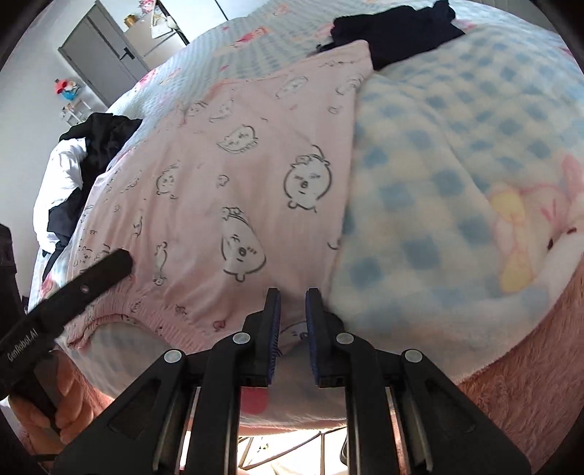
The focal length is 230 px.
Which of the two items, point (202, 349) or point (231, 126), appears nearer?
point (202, 349)

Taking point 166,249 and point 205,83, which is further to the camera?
point 205,83

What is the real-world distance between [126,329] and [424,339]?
236 millimetres

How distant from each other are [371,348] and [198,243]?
0.127 metres

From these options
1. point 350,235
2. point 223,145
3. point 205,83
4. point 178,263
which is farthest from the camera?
point 205,83

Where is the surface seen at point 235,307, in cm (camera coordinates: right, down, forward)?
(-3.2, 4.1, 12.3)

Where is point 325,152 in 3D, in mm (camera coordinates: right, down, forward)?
(21, -52, 129)

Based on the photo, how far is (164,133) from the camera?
0.301m

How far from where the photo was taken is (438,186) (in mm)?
94

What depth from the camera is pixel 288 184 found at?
5.28 inches

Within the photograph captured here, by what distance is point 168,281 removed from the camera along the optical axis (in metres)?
0.149

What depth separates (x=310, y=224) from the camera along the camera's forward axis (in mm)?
118

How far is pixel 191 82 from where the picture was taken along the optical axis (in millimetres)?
473

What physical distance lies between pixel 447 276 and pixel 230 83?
39.8cm

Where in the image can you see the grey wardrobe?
(99, 55)

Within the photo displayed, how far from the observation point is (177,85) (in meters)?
0.525

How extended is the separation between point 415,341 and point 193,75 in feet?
2.538

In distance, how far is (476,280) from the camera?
0.073 m
